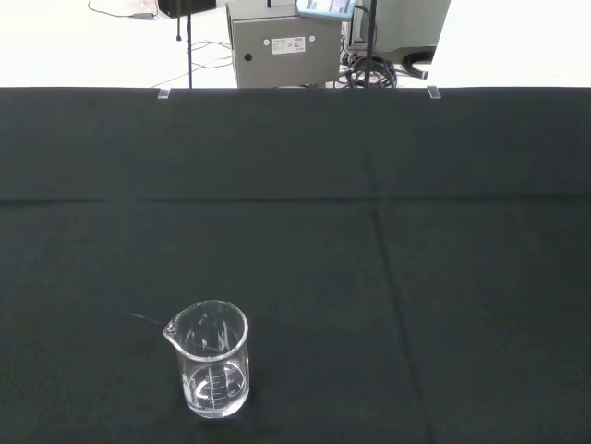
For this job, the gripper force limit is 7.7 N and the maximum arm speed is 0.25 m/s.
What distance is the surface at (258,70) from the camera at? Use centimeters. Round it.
217 cm
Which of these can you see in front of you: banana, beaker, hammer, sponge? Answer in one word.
Beaker
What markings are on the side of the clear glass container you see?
Horizontal graduation lines
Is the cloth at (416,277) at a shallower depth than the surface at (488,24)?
Yes
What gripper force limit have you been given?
My gripper force limit is 7.7 N.
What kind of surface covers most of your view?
A dark, black cloth covers most of the view.
